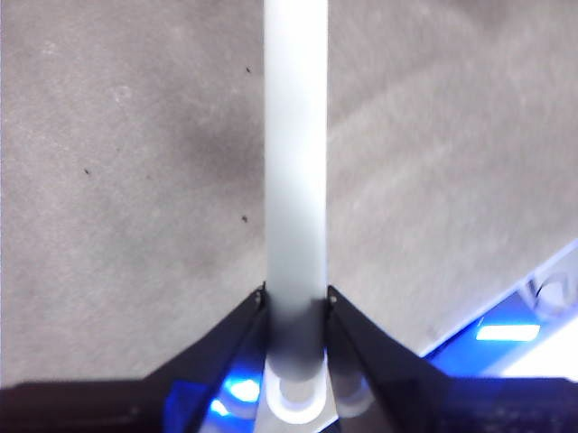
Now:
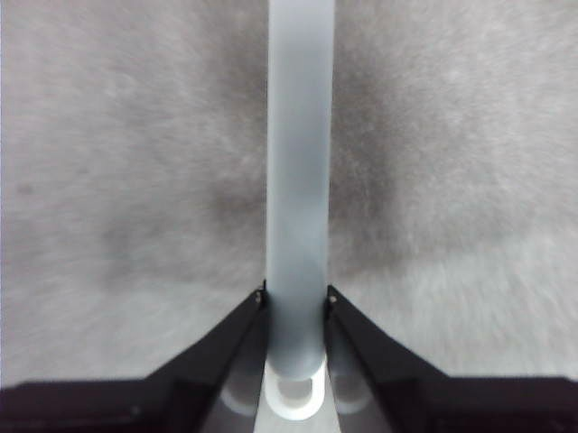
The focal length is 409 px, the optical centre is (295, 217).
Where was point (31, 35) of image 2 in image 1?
[52, 85]
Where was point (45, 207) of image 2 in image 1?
[103, 177]
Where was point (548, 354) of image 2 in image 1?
[423, 147]
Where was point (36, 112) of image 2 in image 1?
[75, 126]
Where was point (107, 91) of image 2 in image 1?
[114, 99]
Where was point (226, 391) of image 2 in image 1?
on the gripper
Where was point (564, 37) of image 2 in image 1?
out of view
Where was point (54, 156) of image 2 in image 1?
[97, 147]
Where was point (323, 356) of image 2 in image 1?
moved
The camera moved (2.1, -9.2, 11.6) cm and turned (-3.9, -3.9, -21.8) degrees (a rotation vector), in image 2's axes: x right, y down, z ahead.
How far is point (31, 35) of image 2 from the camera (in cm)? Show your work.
Match in image 1: (52, 85)
Lens distortion: small
Corrected for the turn = (52, 85) rotated by (3.9, 3.9, 21.8) degrees = (151, -17)
Disparity in x = 151 - 31 = 120 px
Pixels from centre = 151 - 295 = -144 px
Depth = (focal length * move right - pixels from centre * move ahead) / disparity = (409 * 2.1 - (-144) * 11.6) / 120 = (858.9 - (-1670.4)) / 120 = 2529.3 / 120 = 21.1 cm
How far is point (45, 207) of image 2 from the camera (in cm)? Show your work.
Match in image 1: (103, 177)
Lens distortion: small
Corrected for the turn = (103, 177) rotated by (3.9, 3.9, 21.8) degrees = (166, 88)
Disparity in x = 166 - 45 = 121 px
Pixels from centre = 166 - 295 = -129 px
Depth = (focal length * move right - pixels from centre * move ahead) / disparity = (409 * 2.1 - (-129) * 11.6) / 121 = (858.9 - (-1496.4)) / 121 = 2355.3 / 121 = 19.5 cm
